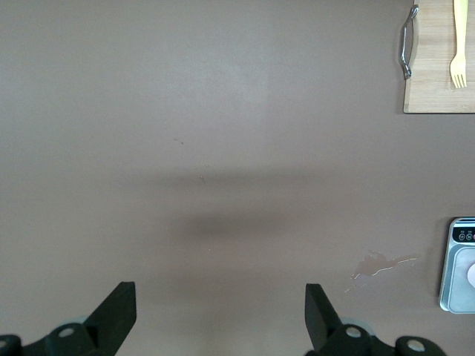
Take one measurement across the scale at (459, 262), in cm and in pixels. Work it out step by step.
Actual size ~ 19.6 cm
Edge pixels: (457, 218), (457, 313)
Apparent size = 313 - 218 = 95 px
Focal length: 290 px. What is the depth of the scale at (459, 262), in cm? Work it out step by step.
Depth = focal length * actual size / apparent size = 290 * 19.6 / 95 = 59.8 cm
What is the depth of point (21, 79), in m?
0.497
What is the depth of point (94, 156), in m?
0.528
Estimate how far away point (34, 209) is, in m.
0.546
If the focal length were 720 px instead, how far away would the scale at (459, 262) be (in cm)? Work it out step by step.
Depth = focal length * actual size / apparent size = 720 * 19.6 / 95 = 148.5 cm
